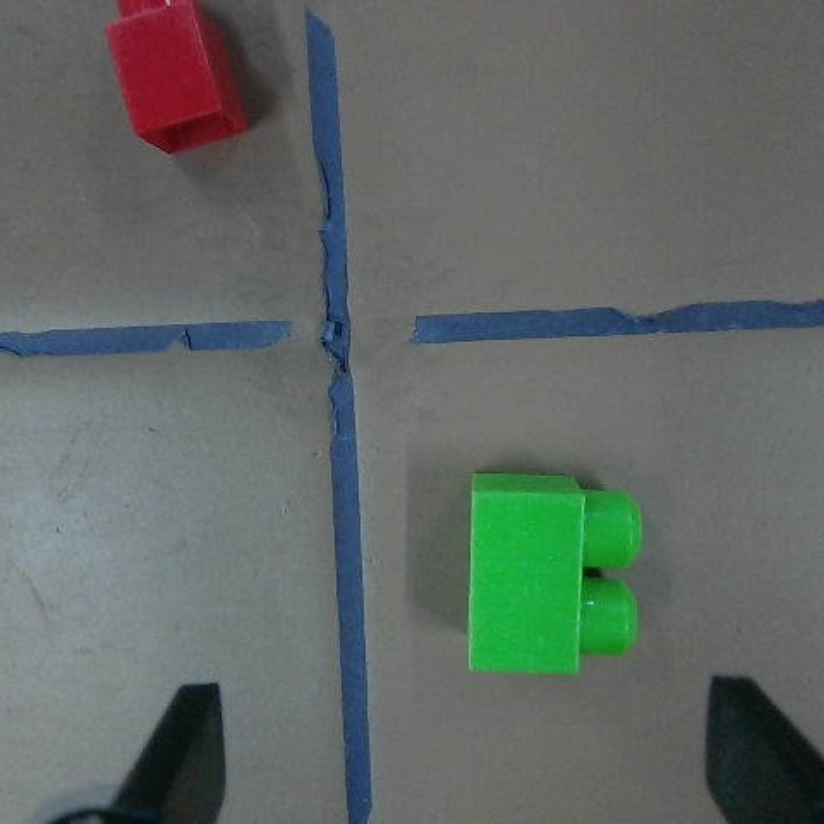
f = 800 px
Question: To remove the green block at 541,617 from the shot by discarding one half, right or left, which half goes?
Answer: Right.

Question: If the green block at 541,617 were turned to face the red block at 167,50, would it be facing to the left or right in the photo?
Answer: Left.

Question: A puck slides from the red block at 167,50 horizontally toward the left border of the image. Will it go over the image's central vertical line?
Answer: No.

